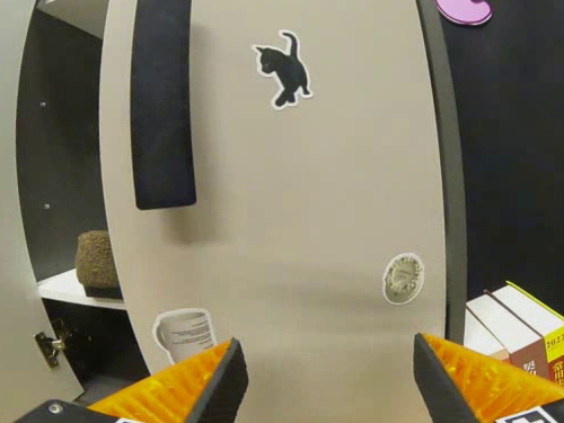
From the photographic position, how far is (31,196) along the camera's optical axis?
0.431 m

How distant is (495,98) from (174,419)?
0.931 meters

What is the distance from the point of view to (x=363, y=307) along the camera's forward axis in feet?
1.005

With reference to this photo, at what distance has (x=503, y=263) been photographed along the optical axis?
76.0cm

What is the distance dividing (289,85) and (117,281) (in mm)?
299

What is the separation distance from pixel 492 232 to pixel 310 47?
0.725 m

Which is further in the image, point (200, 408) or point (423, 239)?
point (423, 239)

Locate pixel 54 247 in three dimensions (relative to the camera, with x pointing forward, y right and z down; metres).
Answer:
(0.482, -0.356, 0.074)

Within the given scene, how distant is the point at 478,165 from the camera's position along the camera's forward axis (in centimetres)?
75.8

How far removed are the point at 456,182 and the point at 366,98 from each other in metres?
0.126

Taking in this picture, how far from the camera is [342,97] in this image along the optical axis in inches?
10.94

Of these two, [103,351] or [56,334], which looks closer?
[56,334]

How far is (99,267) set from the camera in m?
0.363

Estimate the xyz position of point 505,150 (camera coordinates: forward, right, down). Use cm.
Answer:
(73.8, 53.9, -15.6)

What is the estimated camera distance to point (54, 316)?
436 millimetres

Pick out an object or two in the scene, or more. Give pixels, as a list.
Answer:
- long black bar handle [160, 89]

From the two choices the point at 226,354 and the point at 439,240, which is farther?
the point at 439,240

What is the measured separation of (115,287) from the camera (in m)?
0.375
